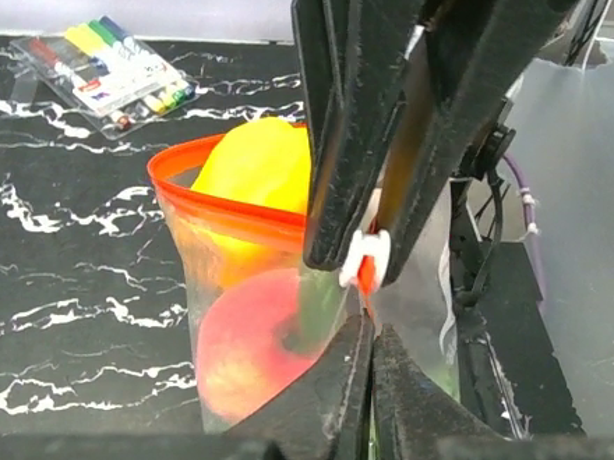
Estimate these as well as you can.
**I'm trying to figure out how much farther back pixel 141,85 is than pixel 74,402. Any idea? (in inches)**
7.3 inches.

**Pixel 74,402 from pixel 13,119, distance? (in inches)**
11.2 inches.

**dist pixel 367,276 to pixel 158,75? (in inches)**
20.5 inches.

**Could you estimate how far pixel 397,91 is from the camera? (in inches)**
5.0 inches.

